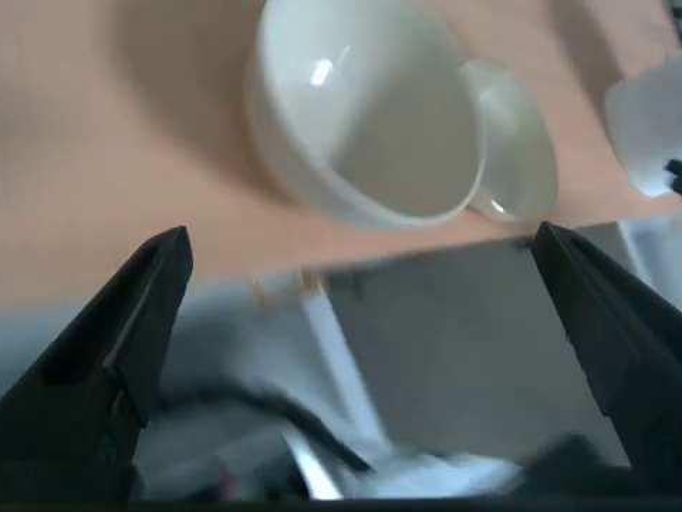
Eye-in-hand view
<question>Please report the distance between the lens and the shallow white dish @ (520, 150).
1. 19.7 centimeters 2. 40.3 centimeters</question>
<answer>2.</answer>
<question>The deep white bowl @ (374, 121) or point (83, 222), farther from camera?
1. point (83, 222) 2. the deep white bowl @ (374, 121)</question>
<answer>2.</answer>
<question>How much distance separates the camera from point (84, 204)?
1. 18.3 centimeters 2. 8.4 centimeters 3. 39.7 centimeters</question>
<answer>1.</answer>
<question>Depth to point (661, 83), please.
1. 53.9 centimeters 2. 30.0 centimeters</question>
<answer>1.</answer>
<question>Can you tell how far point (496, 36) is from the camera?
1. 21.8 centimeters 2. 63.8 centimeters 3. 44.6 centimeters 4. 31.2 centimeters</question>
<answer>3.</answer>
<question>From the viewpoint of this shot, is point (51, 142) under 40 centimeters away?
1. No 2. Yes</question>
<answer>2.</answer>
